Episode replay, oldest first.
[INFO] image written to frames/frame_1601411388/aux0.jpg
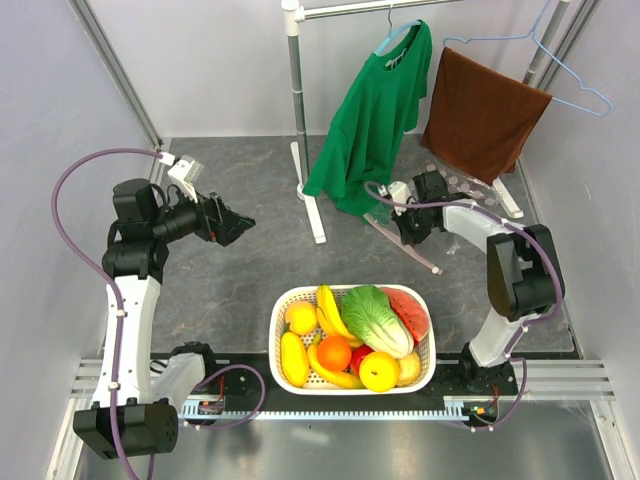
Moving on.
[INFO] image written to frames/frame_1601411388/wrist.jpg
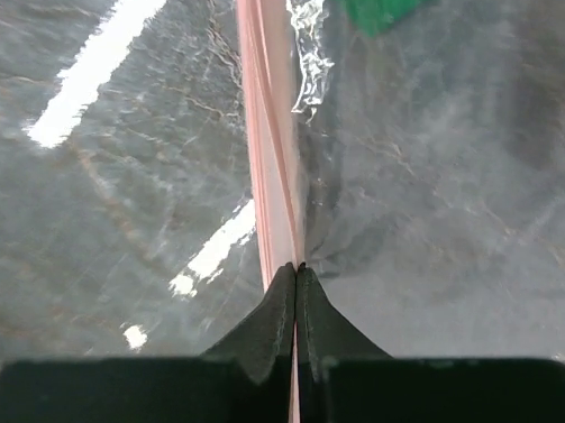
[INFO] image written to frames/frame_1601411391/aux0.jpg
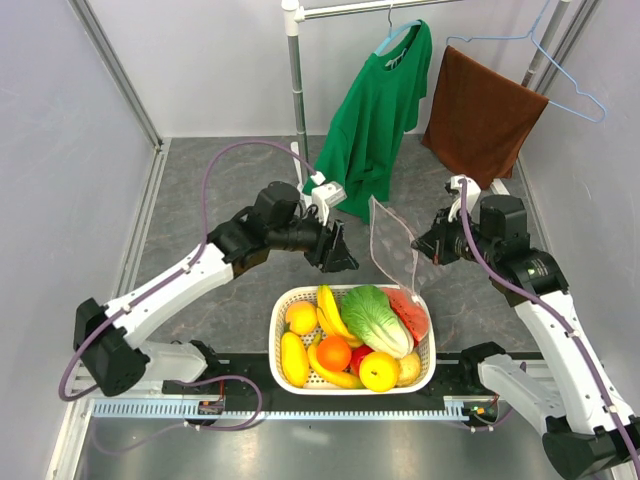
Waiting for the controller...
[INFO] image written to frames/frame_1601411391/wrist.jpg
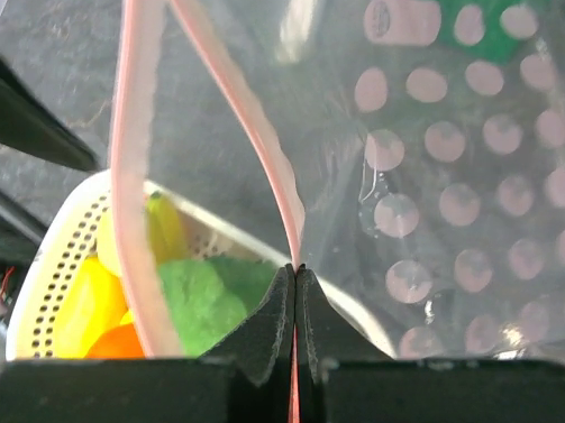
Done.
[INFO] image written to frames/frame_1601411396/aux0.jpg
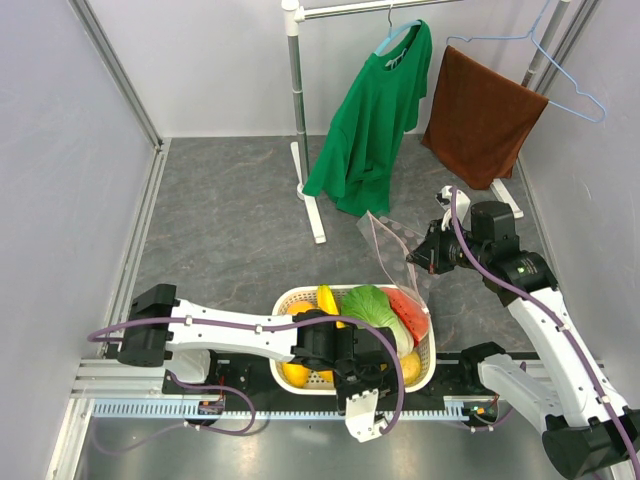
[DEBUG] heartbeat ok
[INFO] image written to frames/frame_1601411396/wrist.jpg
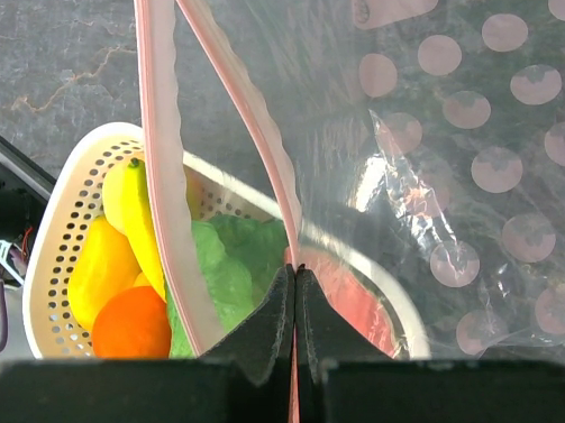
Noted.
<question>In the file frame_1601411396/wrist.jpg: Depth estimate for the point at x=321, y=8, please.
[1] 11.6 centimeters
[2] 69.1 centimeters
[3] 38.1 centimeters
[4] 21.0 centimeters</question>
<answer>3</answer>
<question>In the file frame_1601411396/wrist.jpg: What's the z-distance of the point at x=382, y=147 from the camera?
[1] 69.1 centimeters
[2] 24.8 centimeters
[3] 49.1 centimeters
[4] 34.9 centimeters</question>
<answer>4</answer>
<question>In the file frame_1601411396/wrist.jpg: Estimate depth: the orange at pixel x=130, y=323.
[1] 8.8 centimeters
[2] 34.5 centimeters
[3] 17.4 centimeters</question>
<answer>2</answer>
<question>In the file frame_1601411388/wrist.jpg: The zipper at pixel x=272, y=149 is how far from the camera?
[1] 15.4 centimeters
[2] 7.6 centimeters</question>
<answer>1</answer>
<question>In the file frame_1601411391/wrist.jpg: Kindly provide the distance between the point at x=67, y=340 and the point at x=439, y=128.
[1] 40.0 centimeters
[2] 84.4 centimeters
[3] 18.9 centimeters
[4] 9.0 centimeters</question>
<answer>1</answer>
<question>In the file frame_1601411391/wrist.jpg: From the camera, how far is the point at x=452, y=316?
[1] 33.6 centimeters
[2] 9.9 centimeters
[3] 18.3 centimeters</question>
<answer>1</answer>
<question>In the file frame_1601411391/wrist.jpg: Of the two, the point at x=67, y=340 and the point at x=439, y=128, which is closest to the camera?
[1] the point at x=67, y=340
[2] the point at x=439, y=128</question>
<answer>2</answer>
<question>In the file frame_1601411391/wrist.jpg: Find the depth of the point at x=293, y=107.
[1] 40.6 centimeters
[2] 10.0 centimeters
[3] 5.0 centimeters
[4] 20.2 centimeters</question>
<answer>1</answer>
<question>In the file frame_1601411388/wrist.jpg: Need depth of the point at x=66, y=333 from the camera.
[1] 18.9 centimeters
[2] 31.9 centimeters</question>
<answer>1</answer>
